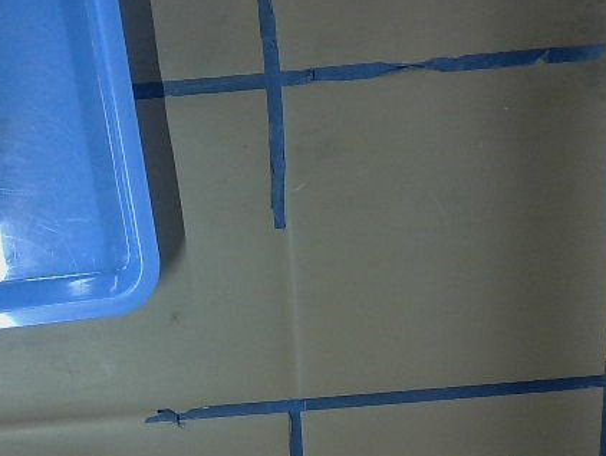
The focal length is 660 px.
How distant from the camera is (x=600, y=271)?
49.0cm

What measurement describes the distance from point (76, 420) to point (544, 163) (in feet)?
1.271

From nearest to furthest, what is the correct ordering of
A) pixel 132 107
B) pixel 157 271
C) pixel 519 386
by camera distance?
pixel 132 107 → pixel 157 271 → pixel 519 386

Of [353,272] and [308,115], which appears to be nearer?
[308,115]

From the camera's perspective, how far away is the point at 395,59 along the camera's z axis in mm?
441

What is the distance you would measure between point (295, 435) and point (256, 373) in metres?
0.060

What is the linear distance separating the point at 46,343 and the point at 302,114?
24.8 cm

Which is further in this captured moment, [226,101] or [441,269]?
[441,269]

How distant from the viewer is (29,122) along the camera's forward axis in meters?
0.435

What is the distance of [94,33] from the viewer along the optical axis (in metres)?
0.422

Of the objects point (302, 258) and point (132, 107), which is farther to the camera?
point (302, 258)

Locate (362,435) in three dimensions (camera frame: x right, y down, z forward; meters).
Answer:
(0.045, 0.158, 0.511)

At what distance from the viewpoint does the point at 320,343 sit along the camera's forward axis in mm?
489

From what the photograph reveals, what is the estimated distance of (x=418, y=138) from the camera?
1.495 ft

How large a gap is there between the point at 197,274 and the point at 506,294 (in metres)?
0.223

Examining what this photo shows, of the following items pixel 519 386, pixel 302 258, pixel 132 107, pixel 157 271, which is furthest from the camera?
pixel 519 386

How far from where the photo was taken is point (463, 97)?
45.1 cm

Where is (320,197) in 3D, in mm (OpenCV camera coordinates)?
(12, -21, 462)

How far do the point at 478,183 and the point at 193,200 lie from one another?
0.198 meters

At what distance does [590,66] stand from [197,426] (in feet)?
1.235

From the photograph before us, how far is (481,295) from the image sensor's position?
489 mm

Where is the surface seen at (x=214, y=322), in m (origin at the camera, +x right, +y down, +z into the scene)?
(-0.064, 0.069, 0.480)

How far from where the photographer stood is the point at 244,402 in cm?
49.8
